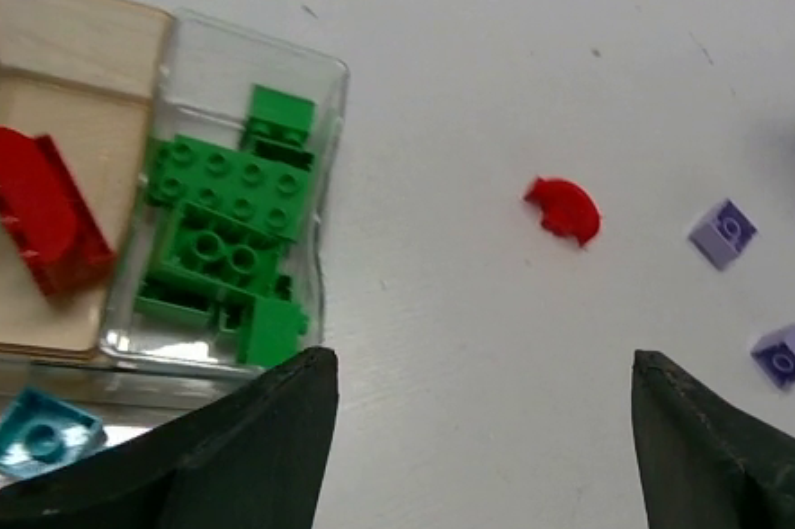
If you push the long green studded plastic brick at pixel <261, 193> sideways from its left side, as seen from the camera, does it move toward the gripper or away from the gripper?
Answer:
toward the gripper
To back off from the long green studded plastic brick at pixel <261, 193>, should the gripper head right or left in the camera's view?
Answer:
right
